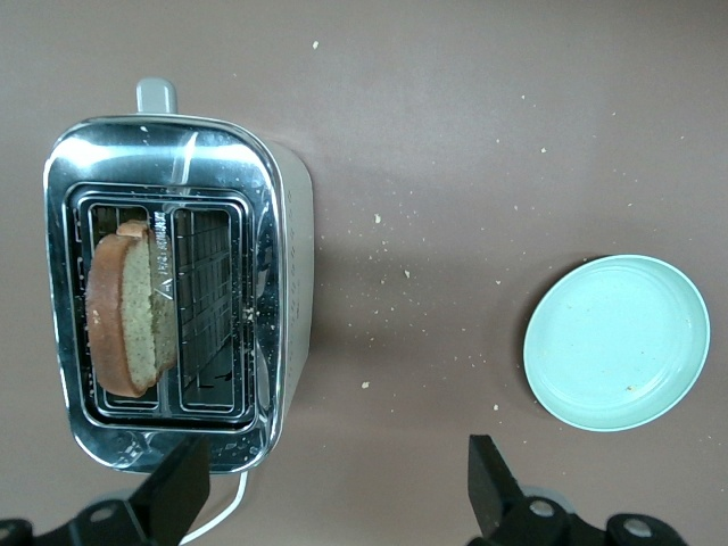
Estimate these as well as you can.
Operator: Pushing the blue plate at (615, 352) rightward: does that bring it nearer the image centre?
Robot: No
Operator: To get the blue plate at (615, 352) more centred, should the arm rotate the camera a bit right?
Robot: Yes
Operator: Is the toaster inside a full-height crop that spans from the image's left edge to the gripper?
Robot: Yes
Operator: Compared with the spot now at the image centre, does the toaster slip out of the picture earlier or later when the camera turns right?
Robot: Earlier
